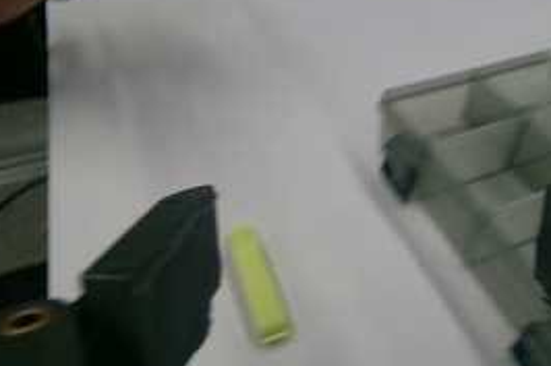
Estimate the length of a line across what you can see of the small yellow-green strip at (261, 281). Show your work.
Real size ≈ 1.5 cm
Edge pixels: (242, 288), (274, 278)
Size in pixels = √((274 − 242)² + (288 − 278)²) = 34 px
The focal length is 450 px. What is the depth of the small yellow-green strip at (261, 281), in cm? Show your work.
Distance from the camera = focal length × real size / size in pixels = 450 × 1.5 / 34 = 19.9 cm
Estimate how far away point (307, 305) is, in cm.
21.0
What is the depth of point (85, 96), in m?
0.317
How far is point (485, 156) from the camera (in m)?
0.250
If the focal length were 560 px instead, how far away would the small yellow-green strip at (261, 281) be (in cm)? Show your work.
Distance from the camera = focal length × real size / size in pixels = 560 × 1.5 / 34 = 24.7 cm
